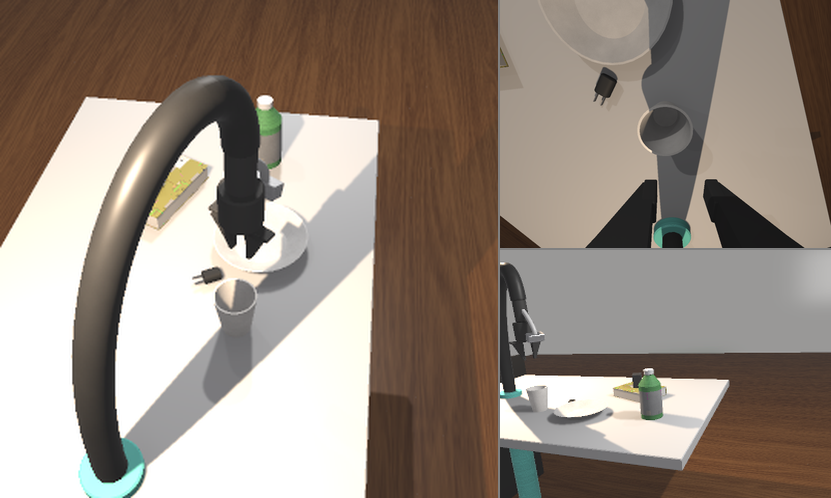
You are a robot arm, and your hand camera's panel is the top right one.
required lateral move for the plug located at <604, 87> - Left
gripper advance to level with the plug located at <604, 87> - 17 centimetres
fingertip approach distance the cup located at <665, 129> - 17 centimetres
